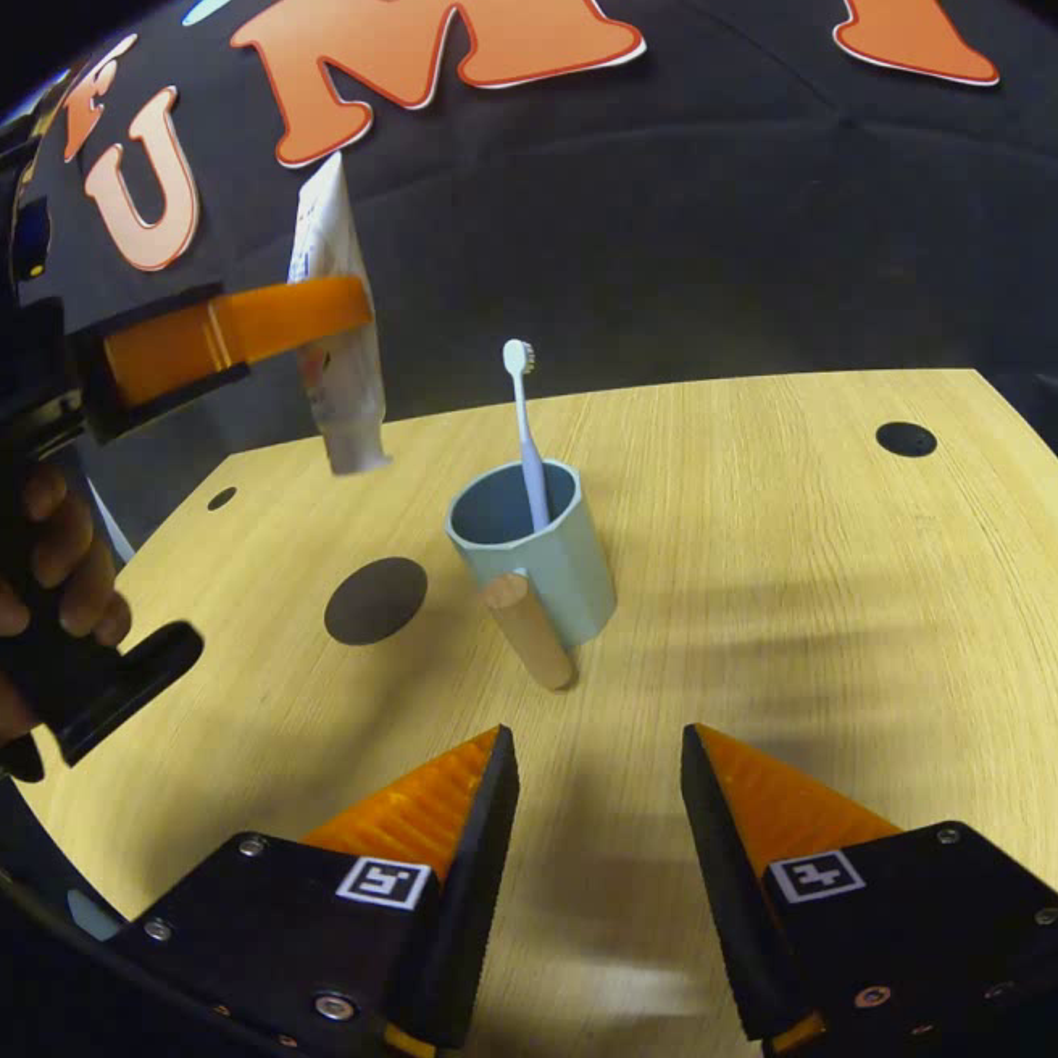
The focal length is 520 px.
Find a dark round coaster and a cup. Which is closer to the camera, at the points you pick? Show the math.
Dark round coaster: pixel (376, 602), depth ~ 36.2 cm
Cup: pixel (555, 553), depth ~ 24.8 cm
Depths: 24.8 < 36.2
Answer: cup
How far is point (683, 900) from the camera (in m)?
0.157
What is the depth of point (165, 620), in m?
0.414
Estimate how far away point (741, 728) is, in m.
0.222
